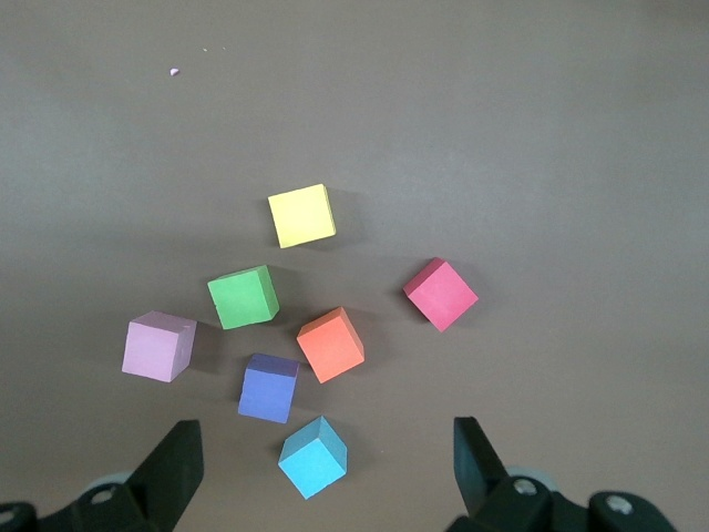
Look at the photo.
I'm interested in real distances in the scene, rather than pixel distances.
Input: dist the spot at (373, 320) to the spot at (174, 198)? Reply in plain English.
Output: Estimated: 296 millimeters.
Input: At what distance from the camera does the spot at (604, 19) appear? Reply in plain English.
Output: Roughly 512 millimeters.
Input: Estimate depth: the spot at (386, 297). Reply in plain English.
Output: Roughly 553 millimeters from the viewpoint.
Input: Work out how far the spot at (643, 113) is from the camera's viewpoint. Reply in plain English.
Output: 524 millimeters, roughly.
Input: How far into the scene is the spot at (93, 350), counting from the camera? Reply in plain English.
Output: Depth: 560 millimeters.
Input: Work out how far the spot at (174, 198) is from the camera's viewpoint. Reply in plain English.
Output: Roughly 538 millimeters.
